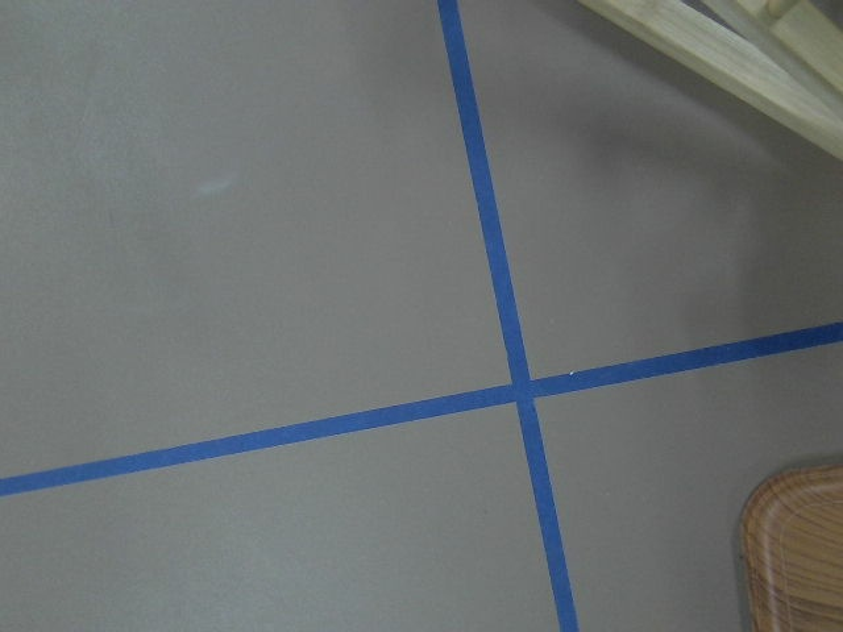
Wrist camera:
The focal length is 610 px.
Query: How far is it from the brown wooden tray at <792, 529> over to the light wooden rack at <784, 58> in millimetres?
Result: 230 millimeters
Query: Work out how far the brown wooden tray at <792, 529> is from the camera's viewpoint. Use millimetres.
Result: 315 millimeters
